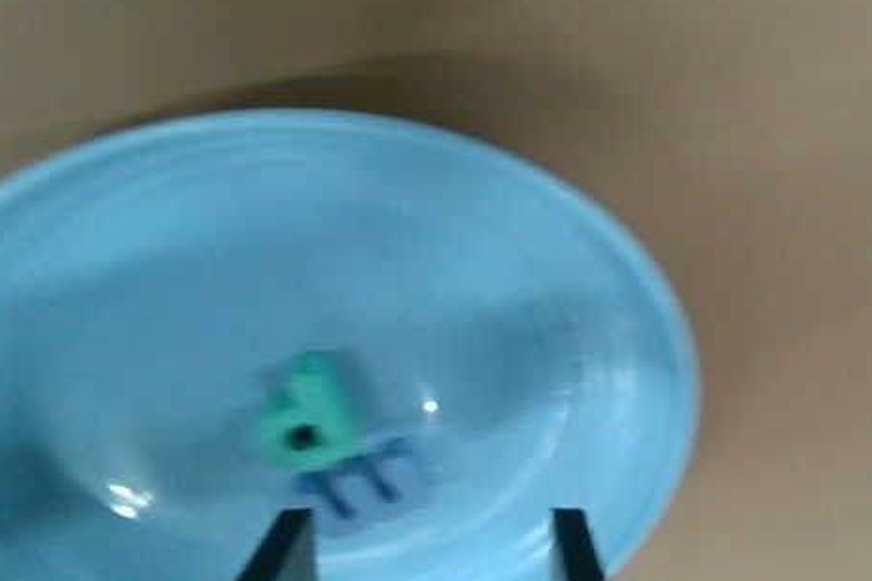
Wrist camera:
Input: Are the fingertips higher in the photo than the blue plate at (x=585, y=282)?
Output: No.
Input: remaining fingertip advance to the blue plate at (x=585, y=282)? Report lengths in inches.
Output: 0.7 in ahead.
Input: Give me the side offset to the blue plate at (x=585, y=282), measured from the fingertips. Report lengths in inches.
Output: Something like 1.4 in to the right.
